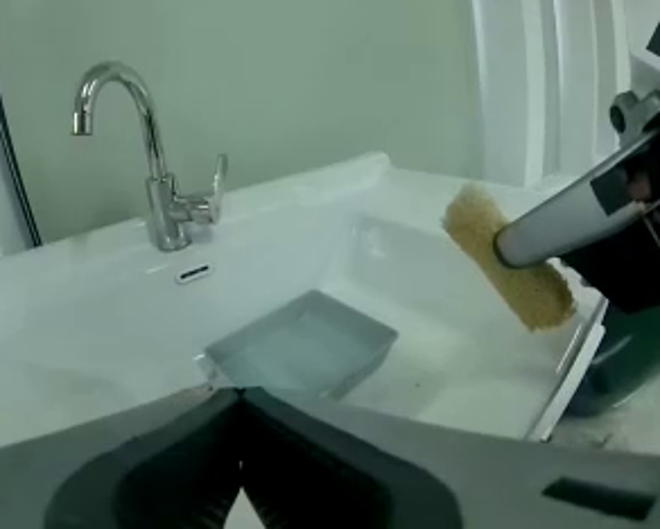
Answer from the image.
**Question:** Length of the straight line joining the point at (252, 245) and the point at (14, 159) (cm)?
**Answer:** 45.5 centimetres

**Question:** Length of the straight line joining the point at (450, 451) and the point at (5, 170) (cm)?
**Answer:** 68.7 centimetres

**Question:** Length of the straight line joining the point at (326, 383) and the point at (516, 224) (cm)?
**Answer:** 31.5 centimetres

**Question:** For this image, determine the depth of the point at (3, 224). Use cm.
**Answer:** 36.8 centimetres

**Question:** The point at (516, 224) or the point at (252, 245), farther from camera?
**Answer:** the point at (252, 245)

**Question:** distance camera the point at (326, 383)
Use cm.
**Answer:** 43.6 centimetres

